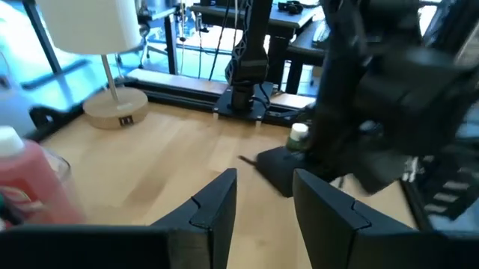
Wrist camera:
Question: In which direction and by how much should the end effector translate sideways to align with the bottle seen at <32, 190>?
A. left by 253 mm B. right by 253 mm
Answer: A. left by 253 mm

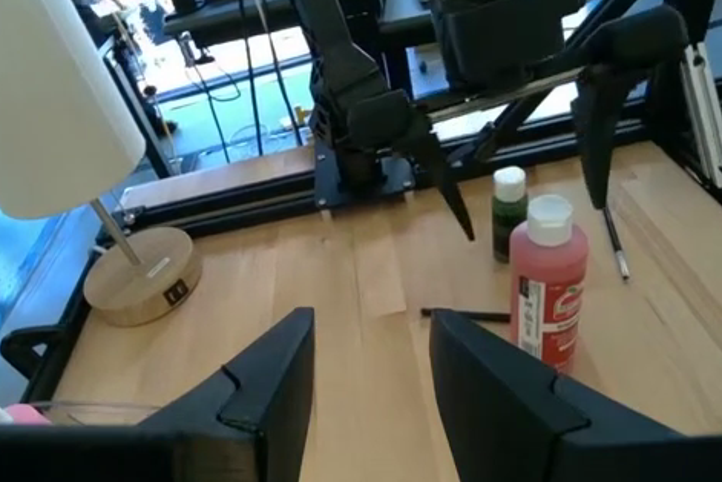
Question: In which direction and by how much should the end effector translate sideways to align with the dark green bottle?
A. right by 159 mm B. left by 159 mm
Answer: A. right by 159 mm

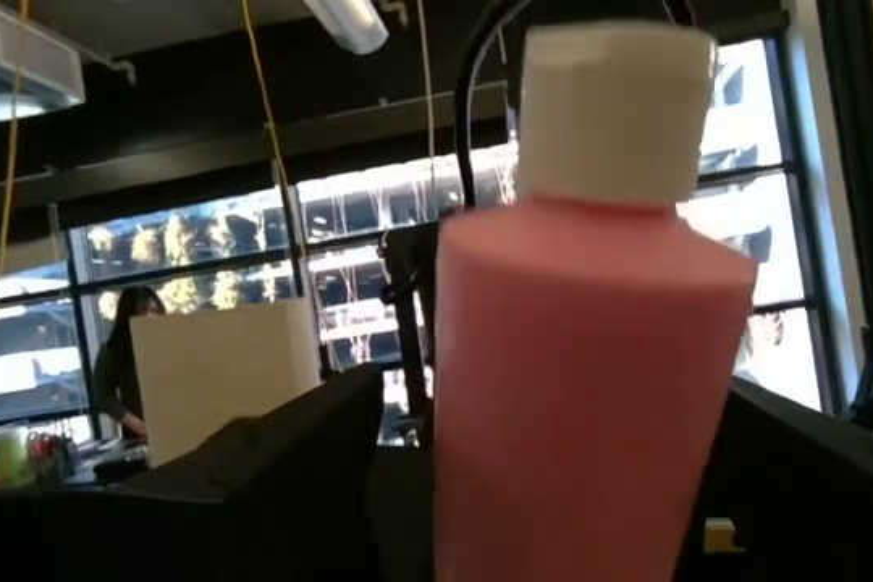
Question: In which direction and by how much should the end effector translate sideways to align with the pink bottle? No need to be exact.
Answer: right by 3 mm

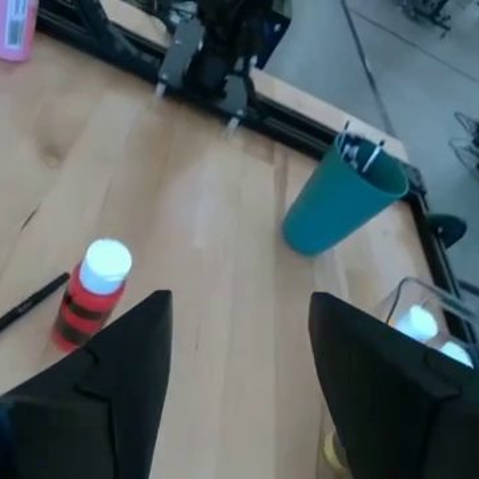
Question: In which direction and by how much should the end effector translate sideways to align with the teal cup?
A. left by 122 mm B. right by 122 mm
Answer: B. right by 122 mm

